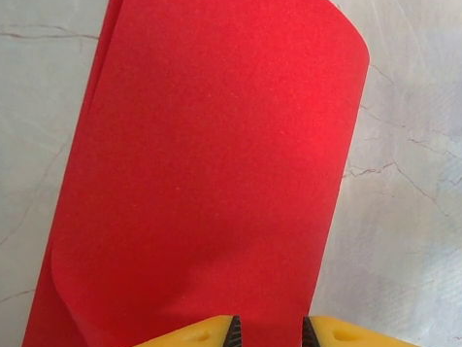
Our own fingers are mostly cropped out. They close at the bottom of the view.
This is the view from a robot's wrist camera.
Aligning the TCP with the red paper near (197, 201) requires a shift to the left.
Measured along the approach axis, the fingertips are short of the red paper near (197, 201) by 0.9 in.
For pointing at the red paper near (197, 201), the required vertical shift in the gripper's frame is up.
